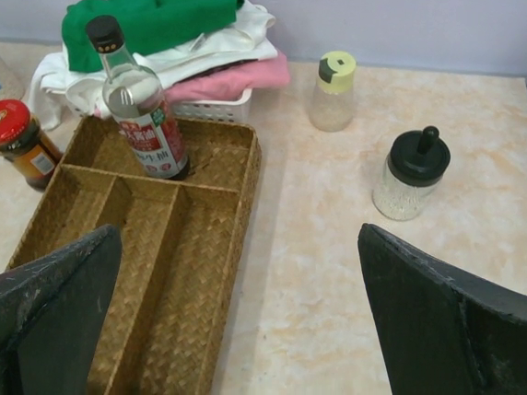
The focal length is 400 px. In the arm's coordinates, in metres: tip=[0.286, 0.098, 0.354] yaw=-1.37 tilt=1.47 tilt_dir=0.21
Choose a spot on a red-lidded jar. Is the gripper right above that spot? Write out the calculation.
Red-lidded jar: pixel (6, 127)
Going straight down, the gripper lands at: (269, 374)
Gap right in the picture ≈ -0.295 m
Gap up in the picture ≈ 0.244 m
Picture right, in the arm's axes = (cos(yaw), sin(yaw)) = (cos(-1.37), sin(-1.37)) = (0.199, -0.980)
Picture up, in the arm's axes = (-sin(yaw), cos(yaw)) = (0.980, 0.199)
Move = gap right × picture right + gap up × picture up = -0.295 × (0.199, -0.980) + 0.244 × (0.980, 0.199) = (0.180, 0.338) m
Goal = tip + move = (0.286, 0.098) + (0.180, 0.338) = (0.466, 0.436) m
Length of the move = √(0.180² + 0.338²) = 0.383 m
Lined up (within 0.02 m)? 0.383 ≥ 0.02, so no
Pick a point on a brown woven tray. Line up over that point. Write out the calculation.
Brown woven tray: pixel (180, 219)
Going straight down, the gripper lands at: (269, 374)
Gap right in the picture ≈ -0.108 m
Gap up in the picture ≈ 0.177 m
Picture right, in the arm's axes = (cos(yaw), sin(yaw)) = (cos(-1.37), sin(-1.37)) = (0.199, -0.980)
Picture up, in the arm's axes = (-sin(yaw), cos(yaw)) = (0.980, 0.199)
Move = gap right × picture right + gap up × picture up = -0.108 × (0.199, -0.980) + 0.177 × (0.980, 0.199) = (0.152, 0.141) m
Goal = tip + move = (0.286, 0.098) + (0.152, 0.141) = (0.438, 0.239) m
Length of the move = √(0.152² + 0.141²) = 0.207 m
Lined up before moving (within 0.02 m)? 0.207 ≥ 0.02, so no
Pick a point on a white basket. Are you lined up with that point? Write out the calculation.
White basket: pixel (213, 110)
Going straight down, the gripper lands at: (269, 374)
Gap right in the picture ≈ -0.064 m
Gap up in the picture ≈ 0.318 m
Picture right, in the arm's axes = (cos(yaw), sin(yaw)) = (cos(-1.37), sin(-1.37)) = (0.199, -0.980)
Picture up, in the arm's axes = (-sin(yaw), cos(yaw)) = (0.980, 0.199)
Move = gap right × picture right + gap up × picture up = -0.064 × (0.199, -0.980) + 0.318 × (0.980, 0.199) = (0.299, 0.126) m
Goal = tip + move = (0.286, 0.098) + (0.299, 0.126) = (0.585, 0.224) m
Length of the move = √(0.299² + 0.126²) = 0.324 m
Lined up (within 0.02 m)? 0.324 ≥ 0.02, so no
